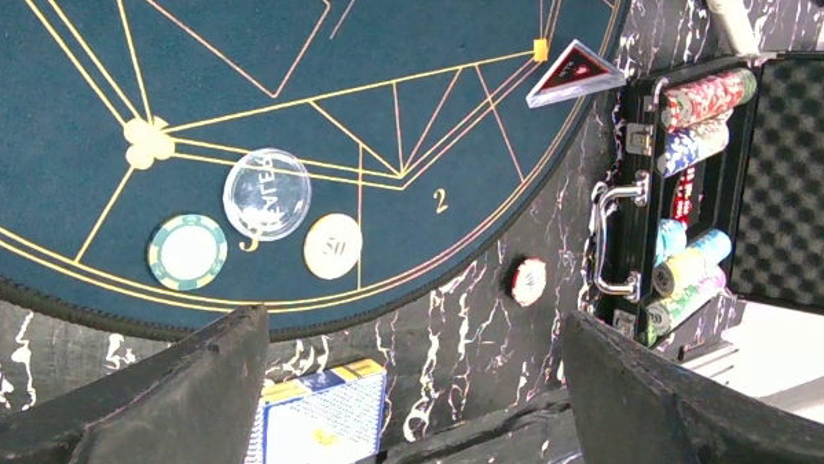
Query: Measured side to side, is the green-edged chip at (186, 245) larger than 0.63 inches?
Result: yep
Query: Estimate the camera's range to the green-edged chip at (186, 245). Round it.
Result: Estimated at 30 centimeters.
